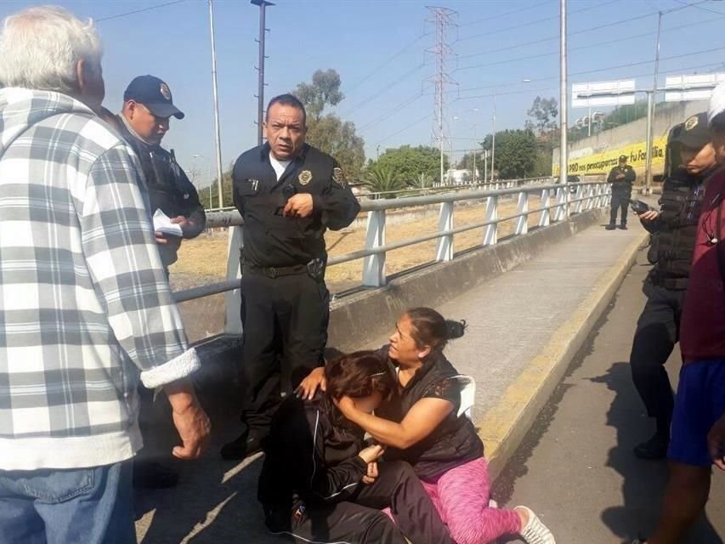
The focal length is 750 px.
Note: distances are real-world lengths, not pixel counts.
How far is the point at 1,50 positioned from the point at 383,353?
228 cm

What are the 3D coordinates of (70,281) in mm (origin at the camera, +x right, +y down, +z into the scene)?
(-685, 23, 1745)

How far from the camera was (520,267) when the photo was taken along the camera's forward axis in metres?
11.2

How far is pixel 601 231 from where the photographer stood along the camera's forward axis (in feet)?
57.8

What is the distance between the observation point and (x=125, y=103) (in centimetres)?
342

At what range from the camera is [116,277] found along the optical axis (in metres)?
1.74

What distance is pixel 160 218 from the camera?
3.07 metres

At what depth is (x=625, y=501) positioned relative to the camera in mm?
3804

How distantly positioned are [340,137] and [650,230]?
72.1 metres

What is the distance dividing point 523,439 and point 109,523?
3309 mm

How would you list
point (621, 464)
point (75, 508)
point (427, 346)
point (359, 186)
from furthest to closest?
point (359, 186)
point (621, 464)
point (427, 346)
point (75, 508)

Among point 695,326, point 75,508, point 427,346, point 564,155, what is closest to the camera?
point 75,508

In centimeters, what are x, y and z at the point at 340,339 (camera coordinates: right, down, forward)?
(-17, 51, 569)

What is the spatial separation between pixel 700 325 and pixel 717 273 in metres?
0.22

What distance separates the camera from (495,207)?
11.0 meters

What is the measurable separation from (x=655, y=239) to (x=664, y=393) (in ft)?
2.91

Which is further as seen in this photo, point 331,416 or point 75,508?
point 331,416

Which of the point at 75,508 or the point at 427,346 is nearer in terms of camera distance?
the point at 75,508

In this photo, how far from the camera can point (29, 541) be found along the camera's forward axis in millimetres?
1859

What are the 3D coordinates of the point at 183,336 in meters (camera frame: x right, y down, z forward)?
(-0.44, 0.16, 1.83)

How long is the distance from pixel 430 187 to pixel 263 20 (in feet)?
89.7

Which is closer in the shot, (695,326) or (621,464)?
(695,326)

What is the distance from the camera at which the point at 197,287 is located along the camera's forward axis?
411cm
